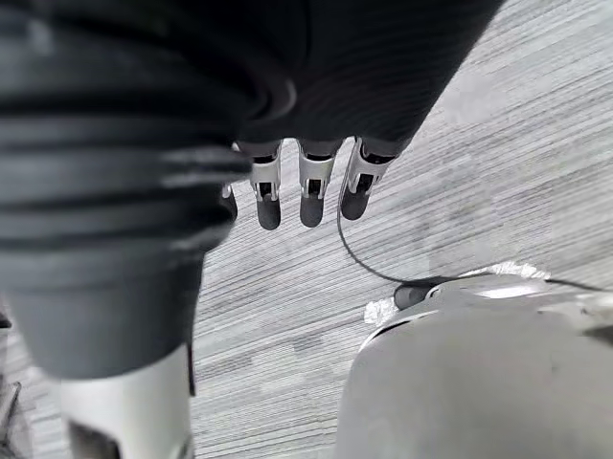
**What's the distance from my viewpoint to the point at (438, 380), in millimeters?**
136mm.

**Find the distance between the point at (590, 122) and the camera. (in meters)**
0.45m.

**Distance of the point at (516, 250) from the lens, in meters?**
0.48m.

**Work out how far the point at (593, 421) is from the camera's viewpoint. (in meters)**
0.09m.

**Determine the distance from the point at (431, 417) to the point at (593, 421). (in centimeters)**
5cm.

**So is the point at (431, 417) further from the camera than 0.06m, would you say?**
Yes.

